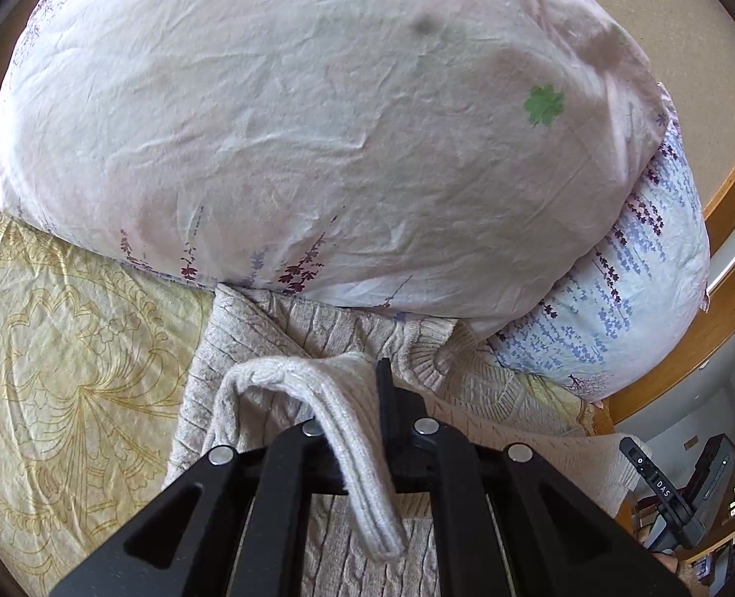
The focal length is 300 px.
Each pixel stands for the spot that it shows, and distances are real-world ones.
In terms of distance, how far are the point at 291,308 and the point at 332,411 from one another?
0.106m

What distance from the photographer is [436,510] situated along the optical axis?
0.186 ft

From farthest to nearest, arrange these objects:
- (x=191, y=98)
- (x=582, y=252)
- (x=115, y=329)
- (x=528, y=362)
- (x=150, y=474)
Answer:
(x=528, y=362)
(x=582, y=252)
(x=115, y=329)
(x=150, y=474)
(x=191, y=98)

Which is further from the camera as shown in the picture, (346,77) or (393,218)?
(393,218)

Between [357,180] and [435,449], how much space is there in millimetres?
98

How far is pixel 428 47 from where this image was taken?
3.00 inches

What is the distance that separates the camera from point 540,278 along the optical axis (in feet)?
0.705

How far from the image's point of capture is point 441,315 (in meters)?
0.206

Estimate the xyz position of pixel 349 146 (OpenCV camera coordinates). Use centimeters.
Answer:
(-0.7, -5.5, 10.1)

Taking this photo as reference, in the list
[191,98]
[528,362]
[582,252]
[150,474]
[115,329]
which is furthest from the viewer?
[528,362]

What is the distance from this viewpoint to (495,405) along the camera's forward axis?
0.286 metres

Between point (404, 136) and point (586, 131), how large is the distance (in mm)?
108

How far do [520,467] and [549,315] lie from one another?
28.6 centimetres

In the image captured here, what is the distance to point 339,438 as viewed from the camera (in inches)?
3.06

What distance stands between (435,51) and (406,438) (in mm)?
128

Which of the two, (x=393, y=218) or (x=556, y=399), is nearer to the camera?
(x=393, y=218)

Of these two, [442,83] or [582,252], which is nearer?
[442,83]

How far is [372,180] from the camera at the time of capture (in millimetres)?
113

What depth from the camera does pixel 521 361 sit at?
0.332 metres

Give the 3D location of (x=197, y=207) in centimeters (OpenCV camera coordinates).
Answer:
(-7.3, -3.9, 11.2)

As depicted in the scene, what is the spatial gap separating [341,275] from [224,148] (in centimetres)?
9.3

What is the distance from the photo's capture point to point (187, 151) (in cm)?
9.2

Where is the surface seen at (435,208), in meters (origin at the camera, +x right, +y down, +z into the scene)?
(0.030, -0.040, 0.128)
